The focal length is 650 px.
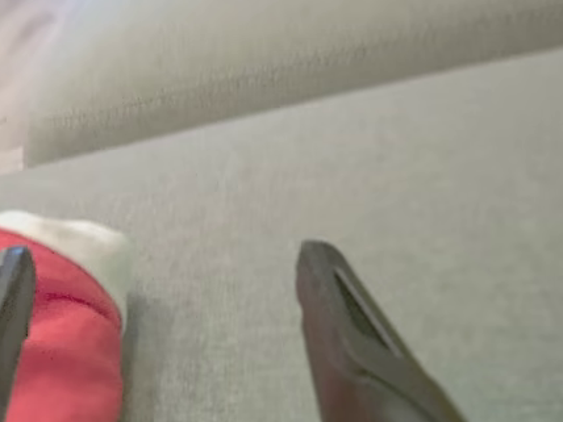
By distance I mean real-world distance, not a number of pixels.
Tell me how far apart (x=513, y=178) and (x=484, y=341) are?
80 mm

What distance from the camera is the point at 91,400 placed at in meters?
0.167

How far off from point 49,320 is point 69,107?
368 millimetres

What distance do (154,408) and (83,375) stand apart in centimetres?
2.7

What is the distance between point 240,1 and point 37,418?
1.438 feet

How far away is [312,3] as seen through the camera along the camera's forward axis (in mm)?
508

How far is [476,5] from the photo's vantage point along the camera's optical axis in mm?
473

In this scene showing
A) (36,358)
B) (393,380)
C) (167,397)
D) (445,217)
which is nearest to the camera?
(393,380)

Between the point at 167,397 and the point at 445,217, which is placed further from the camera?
the point at 445,217

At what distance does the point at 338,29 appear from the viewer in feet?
1.594

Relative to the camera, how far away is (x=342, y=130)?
0.308m

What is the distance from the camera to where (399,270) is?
218 mm

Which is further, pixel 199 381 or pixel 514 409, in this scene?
pixel 199 381

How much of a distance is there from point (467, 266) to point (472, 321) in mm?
23

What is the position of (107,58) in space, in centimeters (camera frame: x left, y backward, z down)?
(14.5, -52.7, -12.8)

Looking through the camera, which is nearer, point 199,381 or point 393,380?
point 393,380

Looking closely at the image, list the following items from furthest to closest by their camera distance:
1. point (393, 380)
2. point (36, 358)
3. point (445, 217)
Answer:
point (445, 217) → point (36, 358) → point (393, 380)

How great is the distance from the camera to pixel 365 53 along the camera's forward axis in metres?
0.477

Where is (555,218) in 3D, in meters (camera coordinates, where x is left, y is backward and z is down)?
(-0.086, -0.226, 0.003)

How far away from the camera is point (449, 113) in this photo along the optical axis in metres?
0.303

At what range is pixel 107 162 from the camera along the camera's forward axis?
0.339 m

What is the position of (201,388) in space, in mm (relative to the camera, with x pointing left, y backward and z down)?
(24, -191, 53)

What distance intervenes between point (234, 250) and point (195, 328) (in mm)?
40
